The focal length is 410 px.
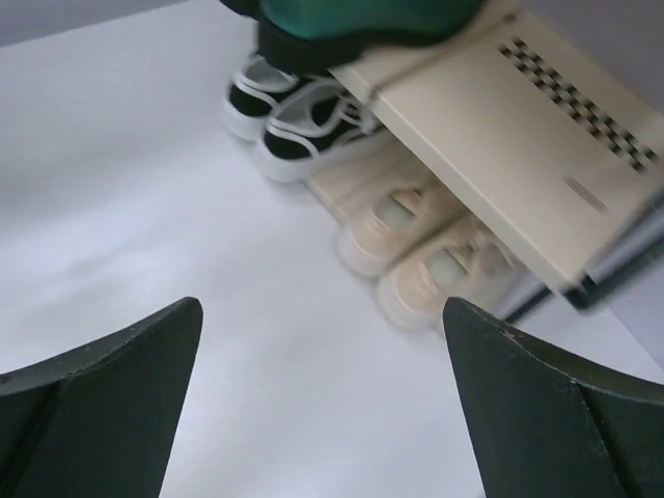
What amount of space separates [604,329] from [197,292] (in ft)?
1.823

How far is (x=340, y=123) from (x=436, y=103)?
16.7cm

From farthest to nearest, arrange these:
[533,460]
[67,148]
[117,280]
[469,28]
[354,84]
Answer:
[67,148] → [117,280] → [469,28] → [354,84] → [533,460]

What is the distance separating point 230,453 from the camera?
17.01 inches

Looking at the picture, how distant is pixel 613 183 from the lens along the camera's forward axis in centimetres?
36.7

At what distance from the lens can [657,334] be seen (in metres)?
0.538

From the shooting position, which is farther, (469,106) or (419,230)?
(419,230)

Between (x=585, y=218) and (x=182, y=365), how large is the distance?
34.5 cm

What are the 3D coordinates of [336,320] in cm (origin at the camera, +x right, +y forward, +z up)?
(0.6, 50.9, -8.4)

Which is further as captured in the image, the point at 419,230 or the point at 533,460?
the point at 419,230

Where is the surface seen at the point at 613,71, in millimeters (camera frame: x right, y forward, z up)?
(302, 431, 195)

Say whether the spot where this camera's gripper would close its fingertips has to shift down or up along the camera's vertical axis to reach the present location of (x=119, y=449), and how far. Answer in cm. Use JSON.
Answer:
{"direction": "down", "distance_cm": 2.4}

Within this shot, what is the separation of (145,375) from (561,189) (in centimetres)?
36.4

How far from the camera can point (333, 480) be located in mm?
437

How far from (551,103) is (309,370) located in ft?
1.267

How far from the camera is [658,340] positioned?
1.774ft

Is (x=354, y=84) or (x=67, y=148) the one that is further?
(x=67, y=148)

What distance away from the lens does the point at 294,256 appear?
0.535 metres

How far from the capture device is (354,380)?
48.3 cm

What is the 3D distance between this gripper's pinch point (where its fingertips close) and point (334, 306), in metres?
0.371

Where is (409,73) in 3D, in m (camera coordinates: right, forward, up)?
(0.072, 0.379, 0.168)

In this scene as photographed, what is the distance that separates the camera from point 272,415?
0.454 meters

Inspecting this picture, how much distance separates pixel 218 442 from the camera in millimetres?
435

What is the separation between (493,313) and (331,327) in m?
0.214

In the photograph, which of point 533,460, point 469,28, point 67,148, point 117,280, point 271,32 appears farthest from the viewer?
point 67,148

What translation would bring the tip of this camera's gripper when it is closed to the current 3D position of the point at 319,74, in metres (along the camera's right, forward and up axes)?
(-0.008, 0.204, 0.175)

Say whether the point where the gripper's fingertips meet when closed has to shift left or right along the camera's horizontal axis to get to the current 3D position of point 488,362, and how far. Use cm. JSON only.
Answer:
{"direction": "right", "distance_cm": 4.6}
